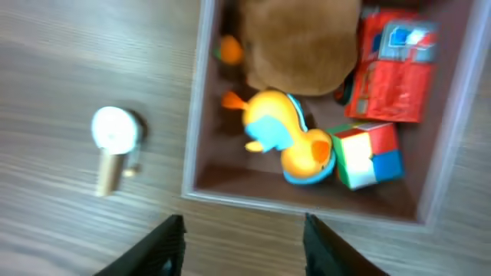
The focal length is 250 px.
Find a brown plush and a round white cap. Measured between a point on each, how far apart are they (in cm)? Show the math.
Brown plush: pixel (302, 42), depth ≈ 17.9 cm
Round white cap: pixel (115, 146), depth ≈ 26.5 cm
Gap in the image plane ≈ 19.6 cm
Depth gap = 26.5 - 17.9 = 8.6 cm
Straight-line distance = sqrt(gap in the image plane^2 + depth gap^2) = sqrt(19.6^2 + 8.6^2) = 21.4 cm
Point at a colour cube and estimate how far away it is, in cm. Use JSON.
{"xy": [368, 156], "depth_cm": 22.1}
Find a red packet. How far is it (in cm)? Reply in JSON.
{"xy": [391, 69], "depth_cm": 19.3}
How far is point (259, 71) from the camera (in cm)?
21.0
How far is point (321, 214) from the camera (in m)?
0.191
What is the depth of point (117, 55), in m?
0.266
